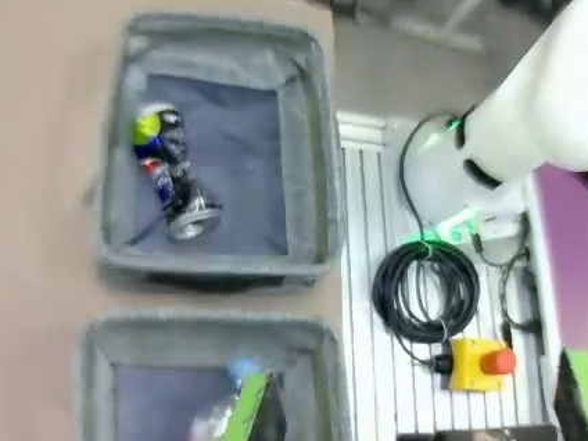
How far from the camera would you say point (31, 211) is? roughly 468mm
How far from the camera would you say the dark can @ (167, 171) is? roughly 476mm
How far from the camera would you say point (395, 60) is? roughly 1807mm
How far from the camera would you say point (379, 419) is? roughly 629mm
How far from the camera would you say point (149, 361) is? roughly 441mm
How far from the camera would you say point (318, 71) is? roughly 542mm
